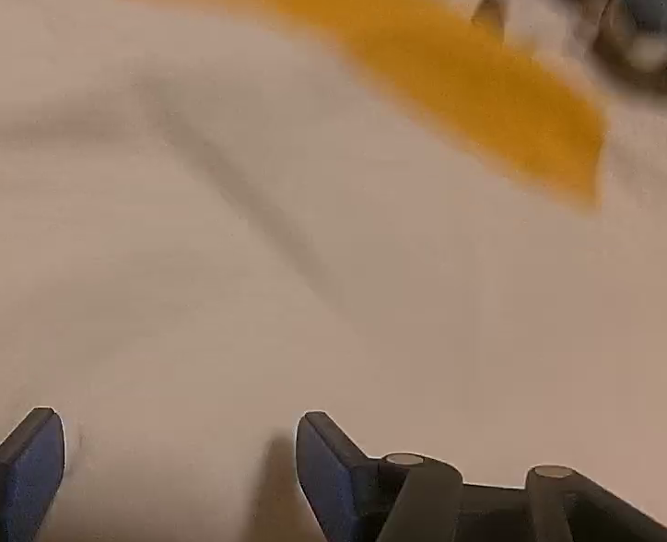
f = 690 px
[request] closer one? point <159, 108> / point <642, 1>
[reply] point <159, 108>
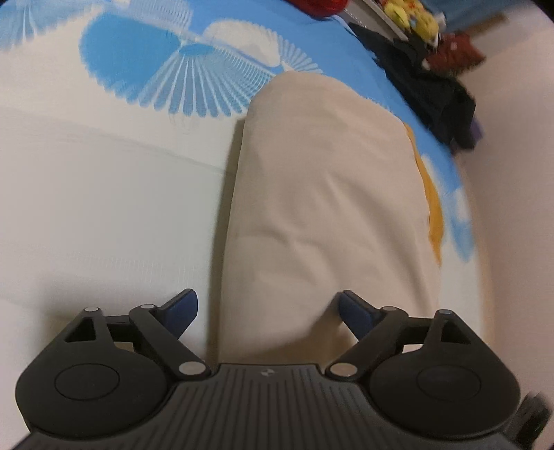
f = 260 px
[request] closer one? point <345, 183> / point <323, 16>
[reply] point <345, 183>
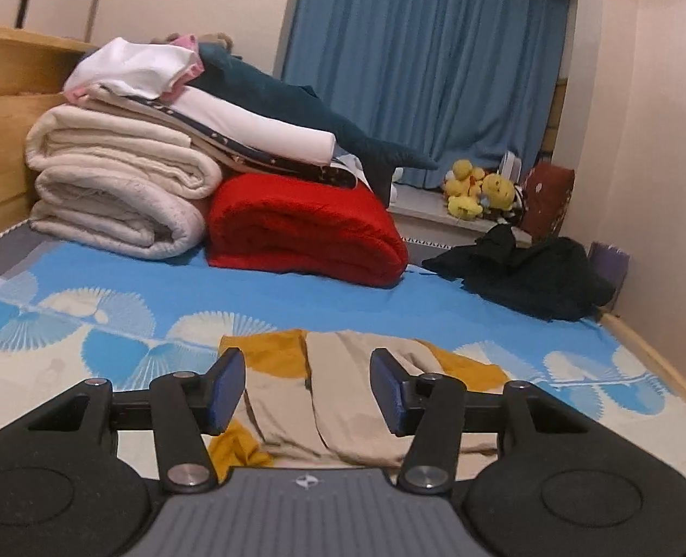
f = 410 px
[request] closer one? point <240, 263> / point <570, 229>
[reply] point <240, 263>
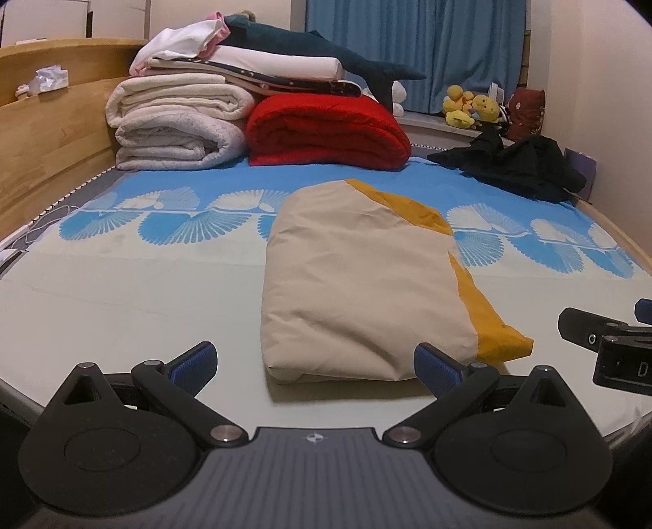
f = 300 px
[request] closer one? point <473, 133> / point <270, 94>
[reply] point <270, 94>
